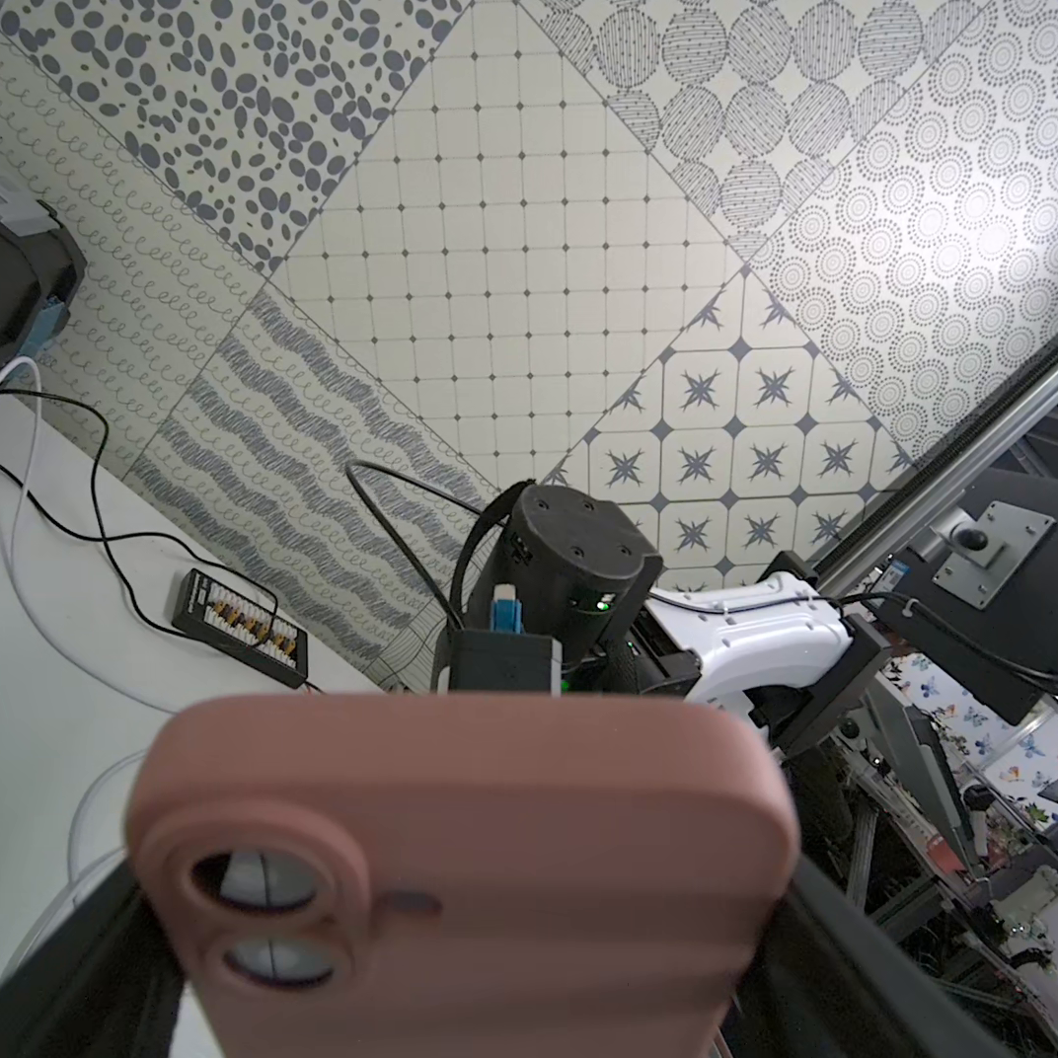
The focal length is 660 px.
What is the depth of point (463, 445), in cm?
74.4
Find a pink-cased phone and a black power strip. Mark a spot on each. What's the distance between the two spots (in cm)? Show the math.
Pink-cased phone: at (456, 886), depth ≈ 7.1 cm
Black power strip: at (219, 615), depth ≈ 64.7 cm
Difference in the image plane ≈ 25.0 cm
Depth difference = 64.7 − 7.1 = 57.6 cm
Total distance = √(difference in the image plane² + depth difference²) = √(25.0² + 57.6²) = 62.8 cm
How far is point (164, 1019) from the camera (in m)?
0.085
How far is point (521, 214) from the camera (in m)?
0.672
